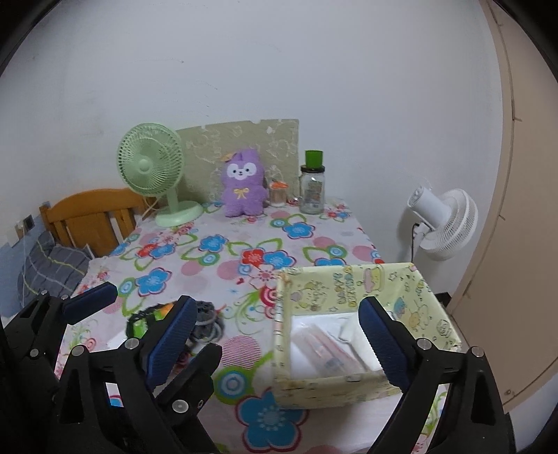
more distant: the point at (274,243) or the point at (209,207) ... point at (209,207)
depth reading for the point at (329,256) (centimeters) ... 45.7
measured depth of the point at (121,151) (centimeters) ... 44.6
